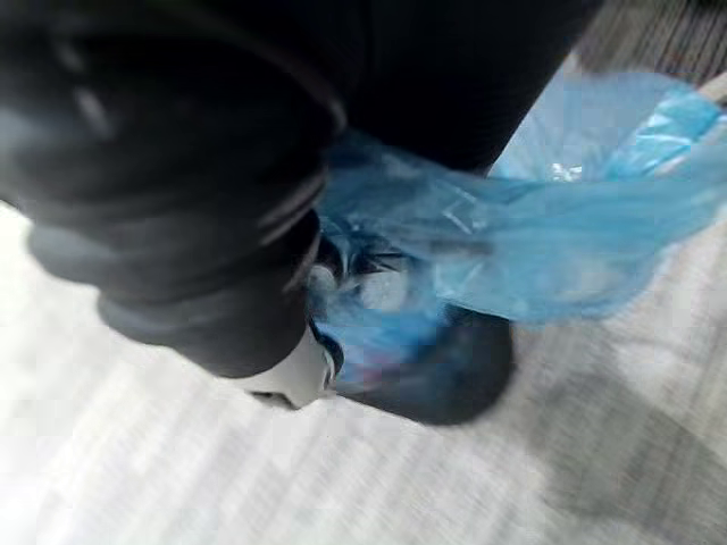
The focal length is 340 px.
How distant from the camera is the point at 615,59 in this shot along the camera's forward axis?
455mm

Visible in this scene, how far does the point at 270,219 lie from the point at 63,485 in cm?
81.2

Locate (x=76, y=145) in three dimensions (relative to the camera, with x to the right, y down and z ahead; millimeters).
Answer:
(-73, -37, 91)

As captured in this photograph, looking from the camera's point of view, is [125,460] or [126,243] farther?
[125,460]

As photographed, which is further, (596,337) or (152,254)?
(596,337)

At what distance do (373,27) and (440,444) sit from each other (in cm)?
36.1

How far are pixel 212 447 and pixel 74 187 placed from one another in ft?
1.586

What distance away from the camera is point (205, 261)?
120 millimetres

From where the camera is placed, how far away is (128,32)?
7.8 centimetres

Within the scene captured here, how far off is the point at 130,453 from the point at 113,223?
614 millimetres

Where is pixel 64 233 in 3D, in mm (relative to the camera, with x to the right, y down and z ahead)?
(-101, -18, 120)

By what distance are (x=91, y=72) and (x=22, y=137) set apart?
1.16 inches

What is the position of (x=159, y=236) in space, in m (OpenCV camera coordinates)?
(-0.065, -0.016, 0.116)

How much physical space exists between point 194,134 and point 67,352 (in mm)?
947

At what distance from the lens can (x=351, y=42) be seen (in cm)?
8.8

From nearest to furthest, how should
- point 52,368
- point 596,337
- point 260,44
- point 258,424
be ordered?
point 260,44, point 596,337, point 258,424, point 52,368

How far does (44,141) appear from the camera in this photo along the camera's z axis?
0.091 metres

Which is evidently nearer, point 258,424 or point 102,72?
point 102,72

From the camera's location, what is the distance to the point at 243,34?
0.088m

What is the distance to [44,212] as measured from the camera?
0.112m

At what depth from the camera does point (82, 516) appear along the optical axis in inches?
22.08

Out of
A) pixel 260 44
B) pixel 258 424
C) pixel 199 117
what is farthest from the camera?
pixel 258 424

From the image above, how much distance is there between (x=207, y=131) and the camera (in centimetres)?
9.8
